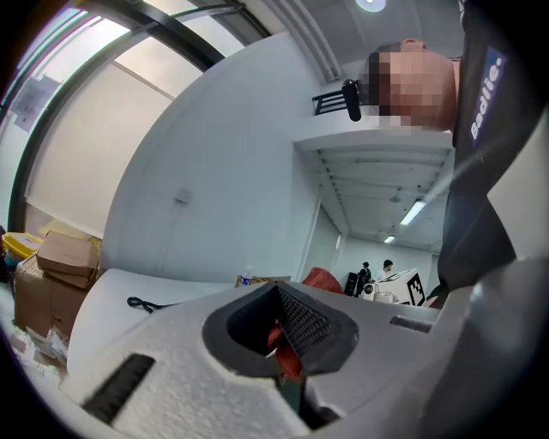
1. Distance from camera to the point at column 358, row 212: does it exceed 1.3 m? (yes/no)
yes
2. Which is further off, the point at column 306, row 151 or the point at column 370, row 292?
the point at column 306, row 151
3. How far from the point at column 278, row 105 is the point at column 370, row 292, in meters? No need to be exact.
~1.9 m
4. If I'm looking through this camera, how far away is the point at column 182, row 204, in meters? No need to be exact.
~0.7 m
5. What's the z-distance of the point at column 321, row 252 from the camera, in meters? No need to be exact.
~3.3 m
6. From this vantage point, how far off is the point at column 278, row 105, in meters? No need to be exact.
~1.3 m
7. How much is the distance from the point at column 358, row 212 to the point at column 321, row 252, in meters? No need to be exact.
~1.5 m
